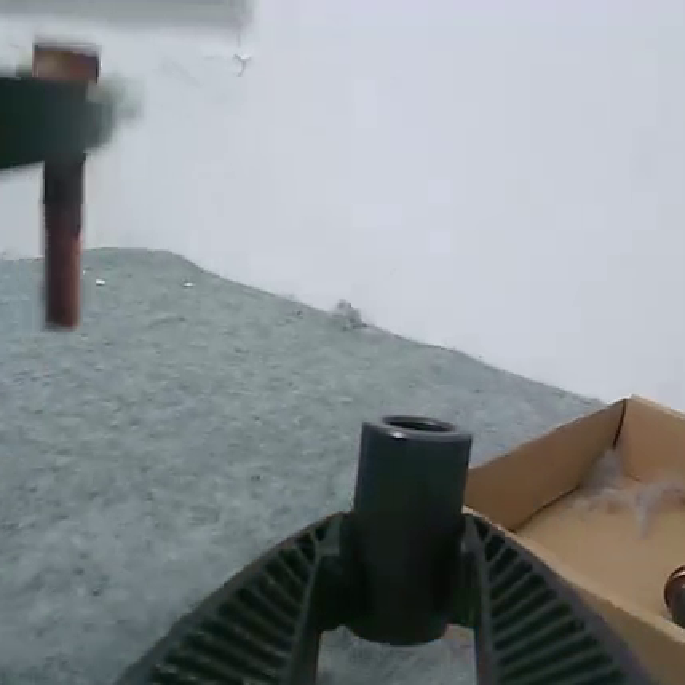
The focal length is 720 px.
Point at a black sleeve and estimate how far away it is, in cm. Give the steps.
Pixel: (409, 518)
Edge pixels: (352, 524), (459, 536)
Apparent size = sqrt((459 - 352)^2 + (536 - 524)^2) = 108 px
Physical size: about 1.8 cm
Depth = focal length * physical size / apparent size = 720 * 1.8 / 108 = 12.0 cm
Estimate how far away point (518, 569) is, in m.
0.109
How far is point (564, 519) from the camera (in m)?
0.374
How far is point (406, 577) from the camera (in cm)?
11.8
